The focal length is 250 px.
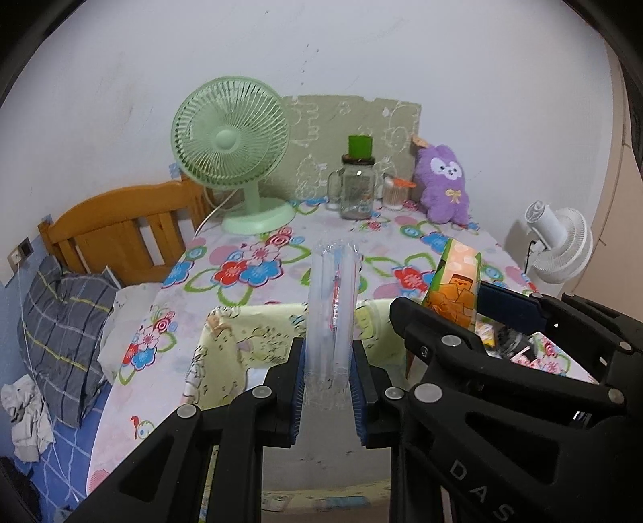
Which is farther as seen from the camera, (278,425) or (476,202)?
(476,202)

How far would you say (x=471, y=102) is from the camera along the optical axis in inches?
18.23

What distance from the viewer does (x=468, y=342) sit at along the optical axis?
2.79 inches

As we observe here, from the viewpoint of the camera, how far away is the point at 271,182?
0.619 metres

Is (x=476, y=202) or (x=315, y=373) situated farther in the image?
(x=476, y=202)

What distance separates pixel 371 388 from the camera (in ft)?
0.258

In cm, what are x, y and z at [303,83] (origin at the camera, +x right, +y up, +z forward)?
(-4.9, 47.7, 45.4)

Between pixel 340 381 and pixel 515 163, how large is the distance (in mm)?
892

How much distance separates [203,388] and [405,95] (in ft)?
2.307

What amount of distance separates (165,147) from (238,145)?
365 millimetres

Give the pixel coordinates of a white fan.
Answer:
(558, 250)

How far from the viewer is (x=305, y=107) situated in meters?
0.496

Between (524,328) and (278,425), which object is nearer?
(278,425)

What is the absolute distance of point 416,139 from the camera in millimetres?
540

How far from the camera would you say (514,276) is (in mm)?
387

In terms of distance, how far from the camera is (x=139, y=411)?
0.201 metres

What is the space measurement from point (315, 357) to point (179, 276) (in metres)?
0.390

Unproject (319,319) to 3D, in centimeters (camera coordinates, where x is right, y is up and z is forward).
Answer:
(-0.2, -1.9, 12.3)

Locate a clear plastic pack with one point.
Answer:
[332, 305]

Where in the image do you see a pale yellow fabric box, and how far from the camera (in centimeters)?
[249,333], 21.4 centimeters

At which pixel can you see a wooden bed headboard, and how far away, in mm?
[121,233], 616 mm
